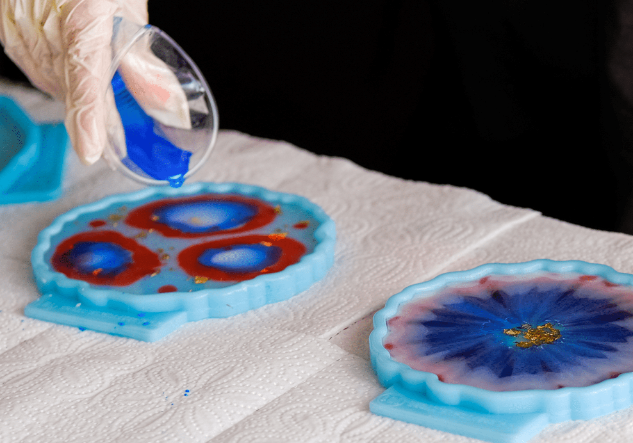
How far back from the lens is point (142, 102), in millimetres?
386 mm
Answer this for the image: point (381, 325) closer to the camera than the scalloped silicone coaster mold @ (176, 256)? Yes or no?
Yes
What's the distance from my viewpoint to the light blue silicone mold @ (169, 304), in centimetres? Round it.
35 cm
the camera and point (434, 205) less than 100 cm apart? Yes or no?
Yes
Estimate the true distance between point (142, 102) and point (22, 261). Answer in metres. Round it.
0.08 m
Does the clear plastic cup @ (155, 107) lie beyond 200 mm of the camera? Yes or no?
Yes
